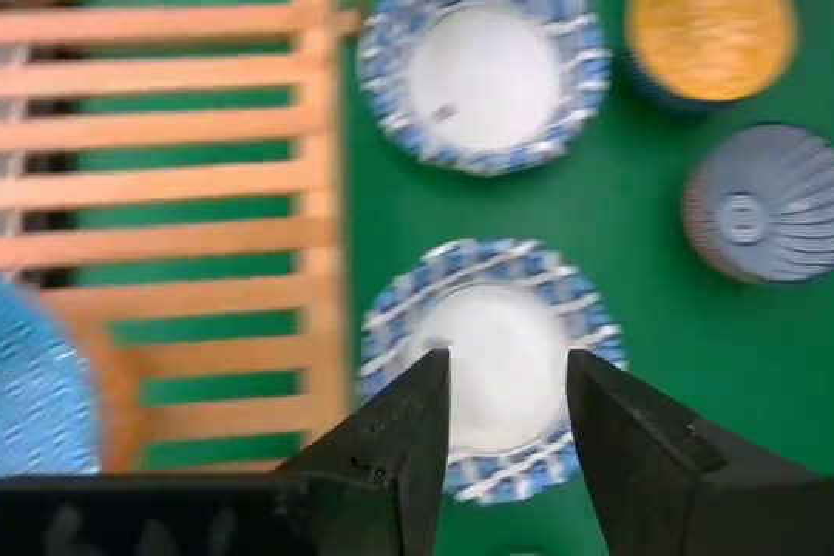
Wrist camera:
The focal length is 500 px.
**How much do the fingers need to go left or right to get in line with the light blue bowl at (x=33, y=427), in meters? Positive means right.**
-0.161

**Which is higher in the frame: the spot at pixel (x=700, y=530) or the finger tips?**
the finger tips

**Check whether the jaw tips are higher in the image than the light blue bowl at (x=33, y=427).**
yes

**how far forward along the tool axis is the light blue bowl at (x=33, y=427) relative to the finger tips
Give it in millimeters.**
48

